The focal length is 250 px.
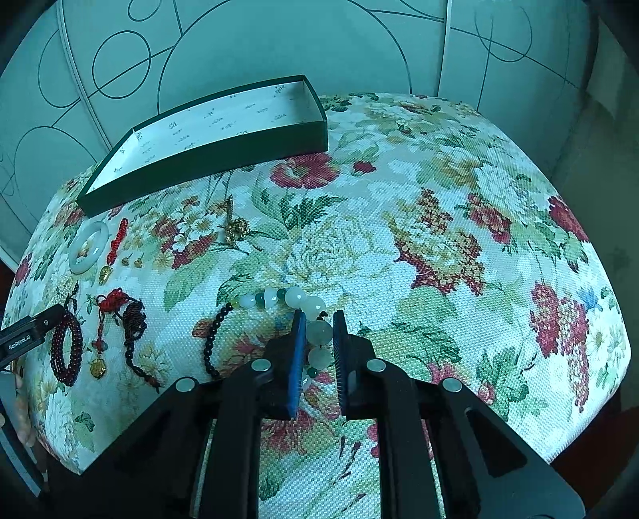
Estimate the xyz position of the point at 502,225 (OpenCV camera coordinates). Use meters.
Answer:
(0.158, -0.028, 0.169)

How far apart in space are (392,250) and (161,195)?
23.7 centimetres

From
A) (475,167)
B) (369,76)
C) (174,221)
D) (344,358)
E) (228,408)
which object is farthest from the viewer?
(369,76)

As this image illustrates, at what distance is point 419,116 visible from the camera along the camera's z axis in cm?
28.7

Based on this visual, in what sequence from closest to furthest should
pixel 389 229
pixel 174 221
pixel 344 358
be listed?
pixel 344 358
pixel 389 229
pixel 174 221

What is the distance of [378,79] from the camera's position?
0.360 metres

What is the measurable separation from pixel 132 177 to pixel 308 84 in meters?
0.267

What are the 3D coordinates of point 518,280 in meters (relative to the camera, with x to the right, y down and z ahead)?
(0.149, 0.017, 0.139)

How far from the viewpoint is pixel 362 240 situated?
6.56 inches

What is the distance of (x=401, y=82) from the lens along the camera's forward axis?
0.364m

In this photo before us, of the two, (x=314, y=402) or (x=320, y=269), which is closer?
(x=314, y=402)

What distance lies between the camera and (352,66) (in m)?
0.338

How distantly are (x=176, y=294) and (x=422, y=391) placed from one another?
6.33 inches

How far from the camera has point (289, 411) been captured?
6.5 cm

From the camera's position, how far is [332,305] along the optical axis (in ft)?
0.466

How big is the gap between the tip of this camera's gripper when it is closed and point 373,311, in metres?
0.032

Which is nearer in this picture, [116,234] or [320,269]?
[320,269]

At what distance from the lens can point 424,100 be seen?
32.8 cm

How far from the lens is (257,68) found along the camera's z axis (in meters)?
0.324

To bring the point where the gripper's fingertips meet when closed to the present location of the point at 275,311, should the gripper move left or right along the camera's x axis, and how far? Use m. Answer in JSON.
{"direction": "left", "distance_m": 0.027}

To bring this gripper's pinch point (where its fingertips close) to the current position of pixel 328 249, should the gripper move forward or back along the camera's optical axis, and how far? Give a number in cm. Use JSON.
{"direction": "forward", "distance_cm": 3.5}

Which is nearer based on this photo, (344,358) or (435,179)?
(344,358)

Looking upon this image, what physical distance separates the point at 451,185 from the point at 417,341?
150 millimetres

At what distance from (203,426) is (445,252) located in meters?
0.170

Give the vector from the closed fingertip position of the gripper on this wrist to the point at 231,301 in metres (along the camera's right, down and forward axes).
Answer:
(-0.057, -0.009, 0.018)

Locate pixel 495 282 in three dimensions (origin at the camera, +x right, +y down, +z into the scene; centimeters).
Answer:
(12.3, 1.7, 14.1)

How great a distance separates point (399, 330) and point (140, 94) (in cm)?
55.6
